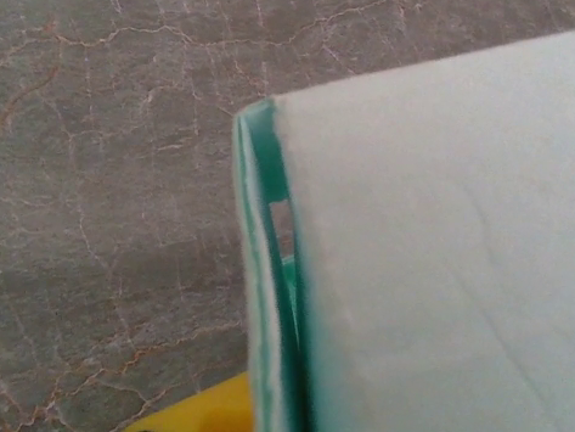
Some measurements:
Q1. quick q: pixel (73, 289) farther from cam than pixel (449, 54)?
A1. No

Q2. How far is pixel (3, 411) from me, looking through this camera? No need to be exact. Answer in a sentence.
A2. Seen from the camera, pixel (3, 411) lies at a depth of 14 cm.

Q3. How far is pixel (124, 153) from where the picture was taken? No need to be exact. Answer in a sentence.
A3. Along the camera's viewing axis, pixel (124, 153) is 17 cm out.

Q4. What's the as-the-crow-flies distance from pixel (124, 153) to pixel (3, 411)? No need to be exact. Answer in a sentence.
A4. The distance separating pixel (124, 153) and pixel (3, 411) is roughly 9 cm.

